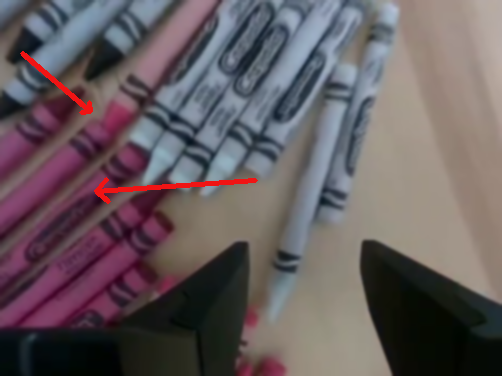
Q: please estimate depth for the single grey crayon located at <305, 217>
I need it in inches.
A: roughly 4.9 inches
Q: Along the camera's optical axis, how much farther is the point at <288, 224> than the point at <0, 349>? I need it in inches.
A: roughly 3.5 inches
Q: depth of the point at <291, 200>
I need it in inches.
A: roughly 5.0 inches
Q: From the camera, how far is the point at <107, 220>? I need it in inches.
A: roughly 4.6 inches
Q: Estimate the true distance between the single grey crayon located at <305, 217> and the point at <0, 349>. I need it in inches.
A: roughly 3.9 inches
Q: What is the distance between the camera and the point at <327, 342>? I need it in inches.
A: roughly 5.0 inches
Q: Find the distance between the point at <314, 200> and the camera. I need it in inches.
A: roughly 4.9 inches
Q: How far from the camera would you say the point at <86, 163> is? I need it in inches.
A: roughly 4.7 inches
